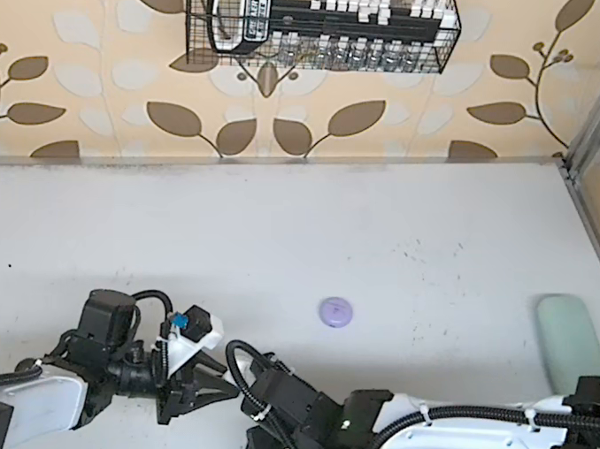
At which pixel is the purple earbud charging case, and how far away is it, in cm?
(334, 312), 100.3 cm
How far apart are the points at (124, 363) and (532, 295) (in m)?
0.665
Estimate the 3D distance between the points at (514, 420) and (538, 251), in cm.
66.4
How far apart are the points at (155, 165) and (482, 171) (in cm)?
61.4
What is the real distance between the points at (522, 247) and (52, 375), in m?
0.819
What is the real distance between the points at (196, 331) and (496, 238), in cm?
62.1
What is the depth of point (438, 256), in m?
1.088
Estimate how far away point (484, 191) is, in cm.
123.0
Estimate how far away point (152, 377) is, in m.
0.778
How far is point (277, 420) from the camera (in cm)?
67.0
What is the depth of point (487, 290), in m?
1.057
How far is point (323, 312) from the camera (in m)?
1.011
